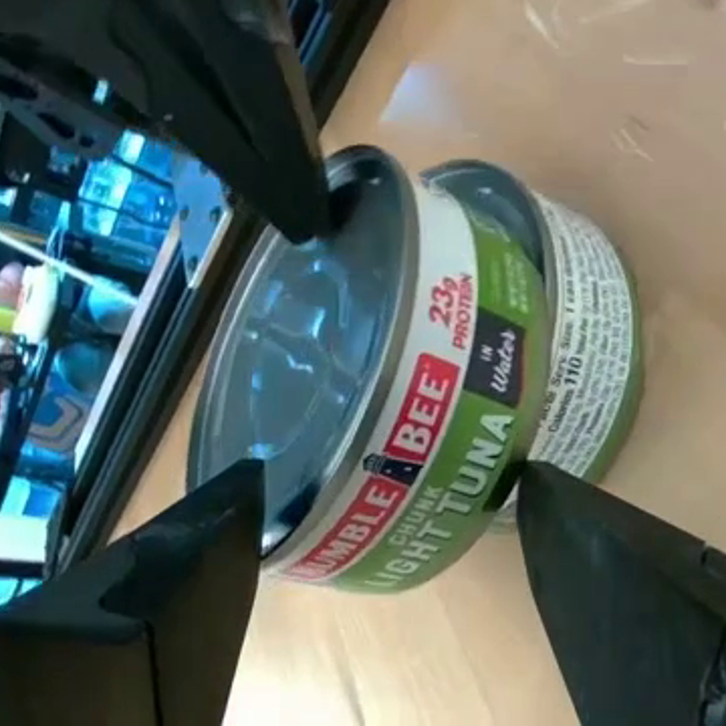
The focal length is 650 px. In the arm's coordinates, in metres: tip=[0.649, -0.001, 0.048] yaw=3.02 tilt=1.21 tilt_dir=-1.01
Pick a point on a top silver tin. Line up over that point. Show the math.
Top silver tin: at (392, 364)
Spot straight below the gripper: (398, 483)
Gap right in the image ≈ 0.014 m
Gap up in the image ≈ 0.014 m
Image right, in the arm's axes = (cos(yaw), sin(yaw)) = (cos(3.02), sin(3.02)) = (-0.993, 0.121)
Image up, in the arm's axes = (-sin(yaw), cos(yaw)) = (-0.121, -0.993)
Move = gap right × image right + gap up × image up = 0.014 × (-0.993, 0.121) + 0.014 × (-0.121, -0.993) = (-0.016, -0.012) m
New position = tip + move = (0.649, -0.001) + (-0.016, -0.012) = (0.633, -0.013) m
Distance to move = √((-0.016)² + (-0.012)²) = 0.02000 m
Lined up before the move (within 0.02 m)? 0.02000 ≥ 0.02, so no
